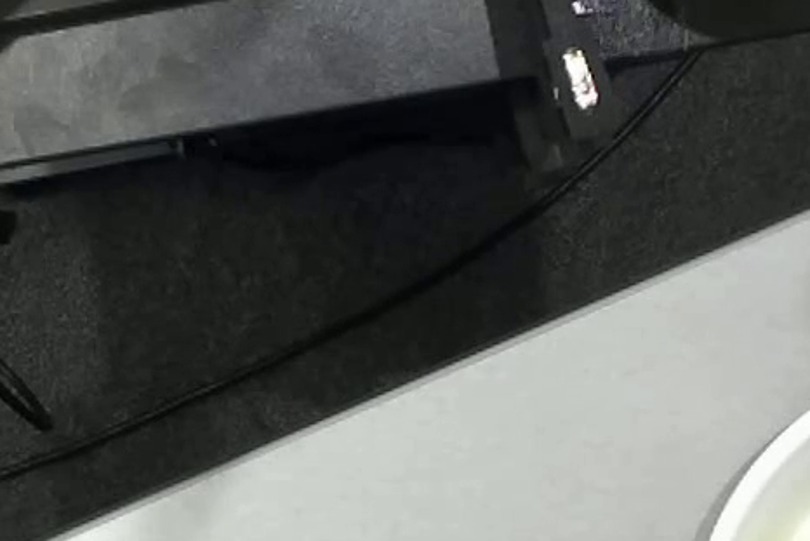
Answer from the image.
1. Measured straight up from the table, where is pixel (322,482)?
Its height is 0.0 cm.
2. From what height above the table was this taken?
It's 52.3 cm up.
